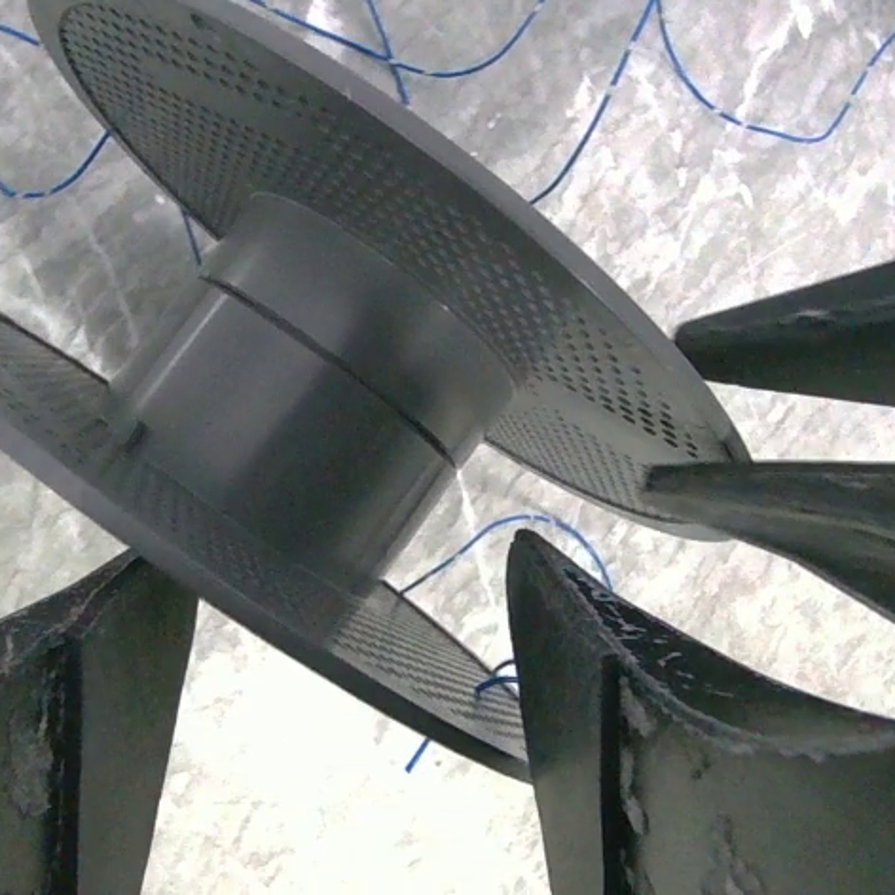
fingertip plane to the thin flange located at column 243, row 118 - 38 mm
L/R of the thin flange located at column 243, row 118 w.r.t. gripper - Left
